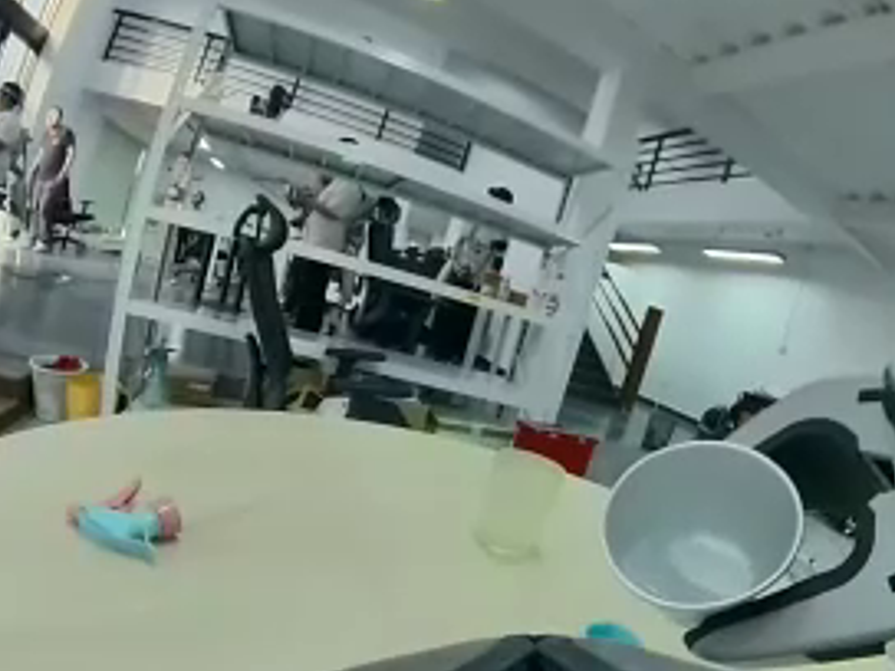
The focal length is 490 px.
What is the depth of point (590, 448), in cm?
232.5
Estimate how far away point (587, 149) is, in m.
2.19
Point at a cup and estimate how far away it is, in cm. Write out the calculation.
Pixel: (705, 531)
Endpoints: (611, 556), (798, 494)
Apparent span = sqrt((798 - 611)^2 + (556 - 494)^2) = 197 px
Physical span ≈ 8.2 cm
Distance = focal length * physical span / apparent span = 490 * 8.2 / 197 = 20.4 cm
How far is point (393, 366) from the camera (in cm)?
211.6
